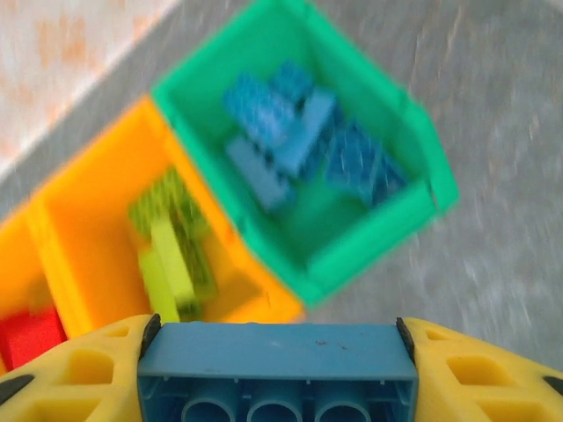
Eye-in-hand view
> how far past pixel [51, 360] is pixel [292, 225], depth-wise
[centimeters] Round it. Leave out the unit.
20
> Which would the camera see as farther away: the green plastic bin at pixel [373, 236] or the rectangular blue brick at pixel [278, 350]?
green plastic bin
> What's the z-distance of pixel [439, 171] from the camera, in centimeters? Round it. Leave out the unit.
20
> Tell me how far it is between pixel [292, 225] and the green plastic bin at pixel [373, 236]. [centimeters] Round it. Leave out the unit.
8
> I'm checking: pixel [185, 394] further than 10 cm from the camera? True or false?
false
> Which is closer to the camera if you compare pixel [191, 69] and pixel [366, 74]?
pixel [366, 74]
> camera to pixel [526, 120] distance pls
[centimeters] Round it. Leave out the unit.
24
> Can you estimate how far the rectangular blue brick at pixel [278, 350] is from pixel [51, 360], in centimeters? Round it. Leave out the unit.
4
